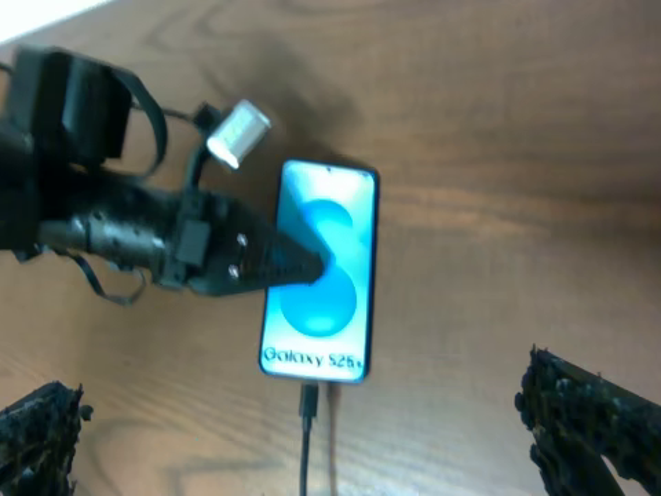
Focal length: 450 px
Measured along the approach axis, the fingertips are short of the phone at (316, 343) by 18.8 centimetres.
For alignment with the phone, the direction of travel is right.
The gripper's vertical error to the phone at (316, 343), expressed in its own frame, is 12.3 centimetres down.
